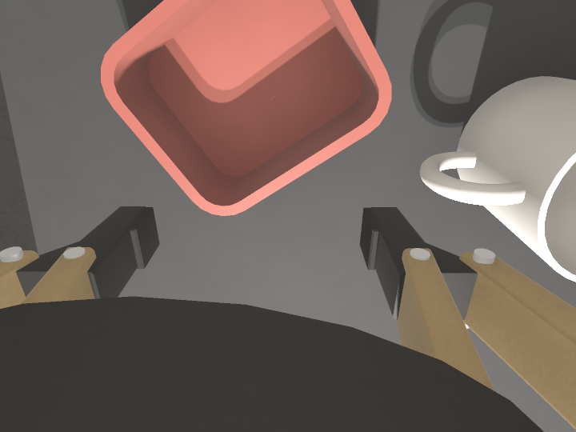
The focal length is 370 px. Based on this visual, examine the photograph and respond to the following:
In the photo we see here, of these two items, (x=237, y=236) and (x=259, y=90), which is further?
(x=237, y=236)

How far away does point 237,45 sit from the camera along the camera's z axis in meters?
0.208

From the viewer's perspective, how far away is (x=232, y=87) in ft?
0.714

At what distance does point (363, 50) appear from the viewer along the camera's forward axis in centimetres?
16.6

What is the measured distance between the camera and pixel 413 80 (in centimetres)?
21.8

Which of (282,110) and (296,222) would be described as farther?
(296,222)

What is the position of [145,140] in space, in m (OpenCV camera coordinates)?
(-0.072, -0.038, 0.186)

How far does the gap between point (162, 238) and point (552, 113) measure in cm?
24.3

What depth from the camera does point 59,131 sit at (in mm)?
234

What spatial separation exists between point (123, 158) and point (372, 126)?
16.1 centimetres

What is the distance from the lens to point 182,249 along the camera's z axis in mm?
271

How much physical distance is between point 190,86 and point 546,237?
8.79 inches

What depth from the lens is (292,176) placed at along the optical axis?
19.3cm

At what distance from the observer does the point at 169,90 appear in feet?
0.719

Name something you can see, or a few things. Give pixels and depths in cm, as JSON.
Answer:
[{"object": "mug", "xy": [525, 157], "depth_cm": 17.0}, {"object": "tray", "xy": [246, 92], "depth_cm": 21.9}]

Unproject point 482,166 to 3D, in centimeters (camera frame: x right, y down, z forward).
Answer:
(10.8, -2.8, 20.4)

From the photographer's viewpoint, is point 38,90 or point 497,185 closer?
point 497,185

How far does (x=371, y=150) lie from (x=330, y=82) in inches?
2.00
